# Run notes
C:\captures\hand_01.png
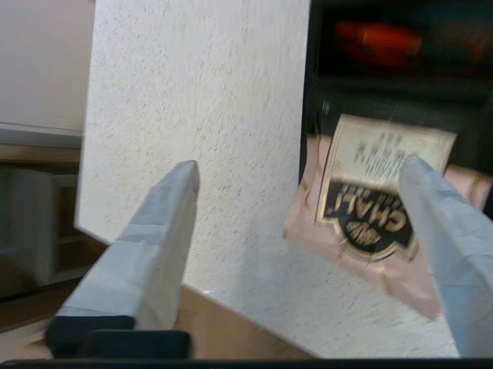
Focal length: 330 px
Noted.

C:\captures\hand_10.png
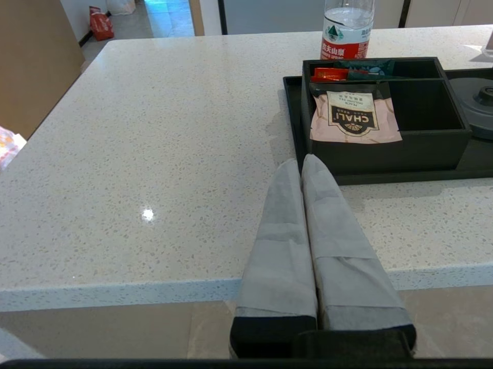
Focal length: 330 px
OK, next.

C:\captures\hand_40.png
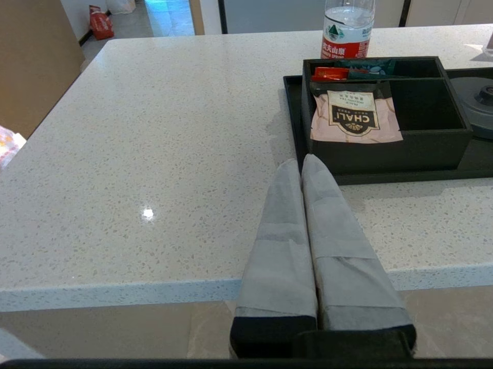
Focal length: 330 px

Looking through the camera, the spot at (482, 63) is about 0.565 meters away.
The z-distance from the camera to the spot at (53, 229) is 0.353 meters.
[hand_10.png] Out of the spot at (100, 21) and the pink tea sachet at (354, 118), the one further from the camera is the spot at (100, 21).
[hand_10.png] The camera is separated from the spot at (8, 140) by 1.516 meters.
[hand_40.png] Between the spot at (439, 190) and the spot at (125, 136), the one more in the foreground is the spot at (439, 190).
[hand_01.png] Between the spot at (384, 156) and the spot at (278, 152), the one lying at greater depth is the spot at (278, 152).
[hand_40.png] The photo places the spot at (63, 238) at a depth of 0.343 meters.
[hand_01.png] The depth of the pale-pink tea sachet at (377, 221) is 0.160 meters.
